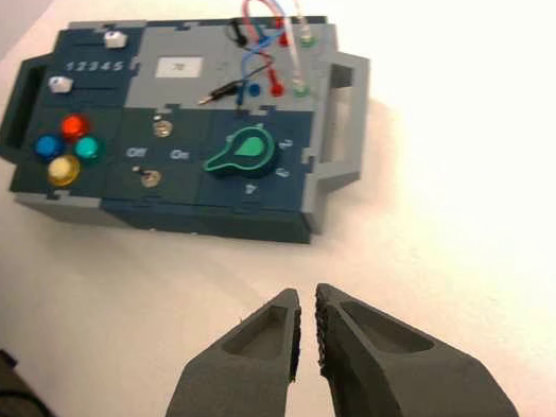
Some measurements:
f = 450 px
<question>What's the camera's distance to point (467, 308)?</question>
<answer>Estimated at 42.2 cm.</answer>
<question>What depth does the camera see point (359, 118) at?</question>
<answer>Its depth is about 41.2 cm.</answer>
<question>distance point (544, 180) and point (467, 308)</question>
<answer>It comes to 15.2 cm.</answer>
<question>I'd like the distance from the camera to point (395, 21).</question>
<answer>Point (395, 21) sits about 54.1 cm away.</answer>
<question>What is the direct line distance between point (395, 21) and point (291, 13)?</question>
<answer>They're about 12.9 cm apart.</answer>
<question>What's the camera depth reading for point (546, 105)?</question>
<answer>The depth is 47.1 cm.</answer>
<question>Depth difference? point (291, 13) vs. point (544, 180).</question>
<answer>The gap is 12.7 cm.</answer>
